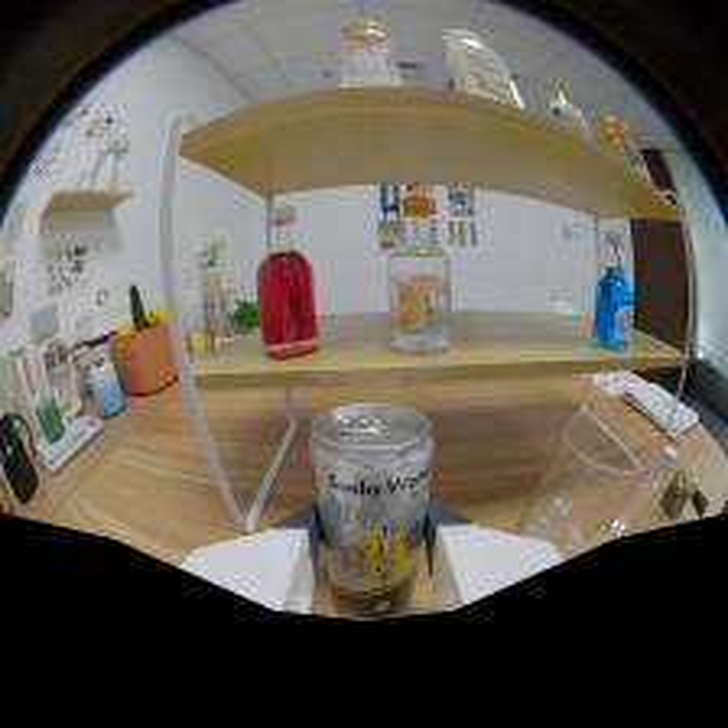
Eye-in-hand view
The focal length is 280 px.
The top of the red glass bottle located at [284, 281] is 9.8 inches above the table.
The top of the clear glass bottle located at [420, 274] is 9.3 inches above the table.
